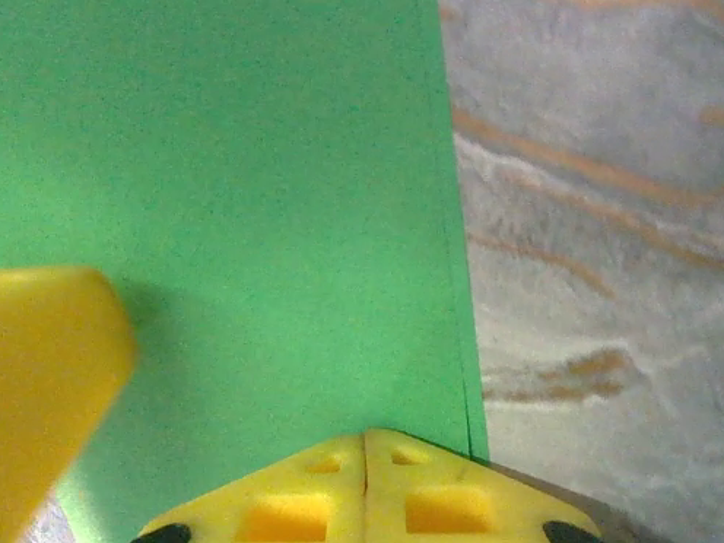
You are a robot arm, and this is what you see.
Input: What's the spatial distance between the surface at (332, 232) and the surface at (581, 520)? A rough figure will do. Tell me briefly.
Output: ~48 mm
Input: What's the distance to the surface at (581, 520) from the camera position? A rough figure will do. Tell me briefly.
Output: Around 66 mm.
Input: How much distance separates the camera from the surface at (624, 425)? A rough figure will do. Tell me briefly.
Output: It's 68 mm away.
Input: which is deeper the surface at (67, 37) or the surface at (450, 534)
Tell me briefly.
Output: It's the surface at (67, 37).
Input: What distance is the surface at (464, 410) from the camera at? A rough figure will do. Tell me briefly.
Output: Depth: 81 mm.
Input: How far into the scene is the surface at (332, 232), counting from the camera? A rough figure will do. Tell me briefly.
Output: Around 83 mm.
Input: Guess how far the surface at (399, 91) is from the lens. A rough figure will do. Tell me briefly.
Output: Looks like 71 mm.
